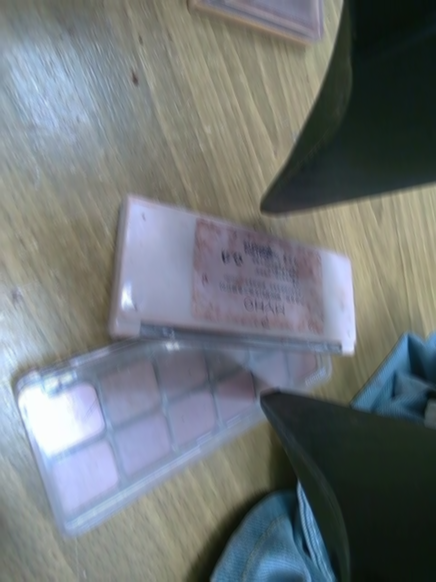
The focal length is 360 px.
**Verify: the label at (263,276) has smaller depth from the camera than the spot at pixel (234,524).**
yes

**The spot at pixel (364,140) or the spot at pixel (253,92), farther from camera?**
the spot at pixel (253,92)

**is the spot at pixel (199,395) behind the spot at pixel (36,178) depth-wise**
yes

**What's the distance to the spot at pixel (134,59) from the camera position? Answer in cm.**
12.2 centimeters

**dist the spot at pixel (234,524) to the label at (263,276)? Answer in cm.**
11.5 centimeters

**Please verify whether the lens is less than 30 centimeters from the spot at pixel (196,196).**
yes

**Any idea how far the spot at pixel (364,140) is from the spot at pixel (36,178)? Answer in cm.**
9.3 centimeters

